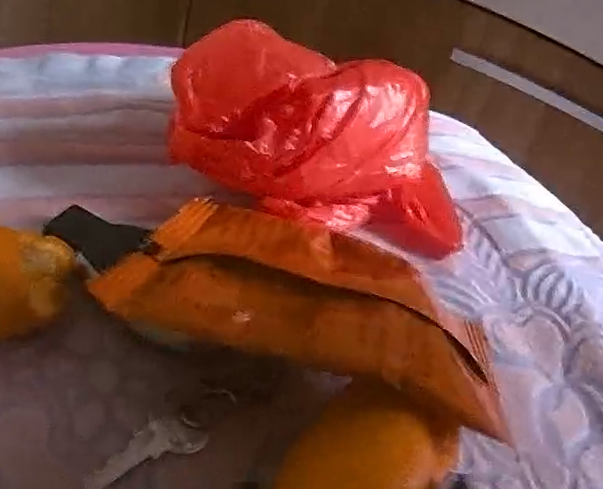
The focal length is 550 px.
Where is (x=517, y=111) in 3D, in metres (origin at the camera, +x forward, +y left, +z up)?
(0.407, -0.167, 0.113)

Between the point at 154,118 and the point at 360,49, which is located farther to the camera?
the point at 360,49

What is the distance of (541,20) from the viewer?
0.350m

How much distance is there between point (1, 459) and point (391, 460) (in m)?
0.094

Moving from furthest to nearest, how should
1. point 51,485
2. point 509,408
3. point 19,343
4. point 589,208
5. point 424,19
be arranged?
point 589,208 > point 424,19 > point 509,408 > point 19,343 > point 51,485

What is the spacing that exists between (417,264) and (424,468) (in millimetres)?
113

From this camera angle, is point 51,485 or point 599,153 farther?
point 599,153

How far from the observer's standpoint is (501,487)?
5.57 inches

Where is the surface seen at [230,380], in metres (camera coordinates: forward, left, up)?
(0.147, 0.020, -0.037)

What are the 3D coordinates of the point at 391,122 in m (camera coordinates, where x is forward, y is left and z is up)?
(0.186, -0.030, 0.043)

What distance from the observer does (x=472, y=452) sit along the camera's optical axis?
0.149m

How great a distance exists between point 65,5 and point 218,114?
1.425 feet

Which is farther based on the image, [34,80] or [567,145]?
[567,145]

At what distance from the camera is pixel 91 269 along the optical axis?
151 mm

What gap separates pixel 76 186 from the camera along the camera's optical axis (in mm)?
192

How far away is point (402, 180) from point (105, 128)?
12.6cm

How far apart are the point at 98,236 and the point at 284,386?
0.239 ft

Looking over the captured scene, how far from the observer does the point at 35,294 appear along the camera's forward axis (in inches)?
5.02

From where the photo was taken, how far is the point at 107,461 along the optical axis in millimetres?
120

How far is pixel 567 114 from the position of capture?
389 millimetres

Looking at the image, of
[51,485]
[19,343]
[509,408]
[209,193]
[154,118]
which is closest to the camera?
[51,485]

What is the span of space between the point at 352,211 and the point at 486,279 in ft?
0.202

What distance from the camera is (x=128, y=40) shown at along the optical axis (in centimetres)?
48.6
